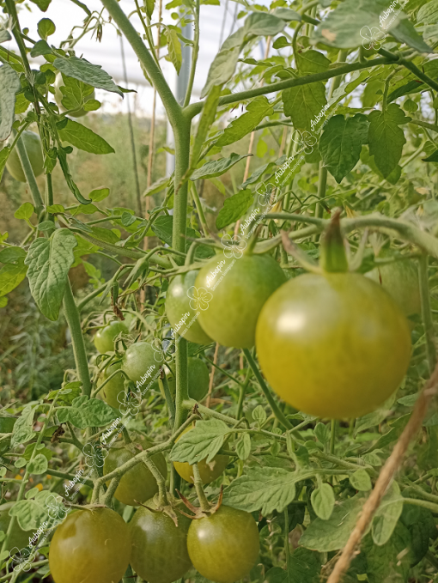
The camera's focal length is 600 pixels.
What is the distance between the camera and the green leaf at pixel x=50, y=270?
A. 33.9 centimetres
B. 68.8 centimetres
A

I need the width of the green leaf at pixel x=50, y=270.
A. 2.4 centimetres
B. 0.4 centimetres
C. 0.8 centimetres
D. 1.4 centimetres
A

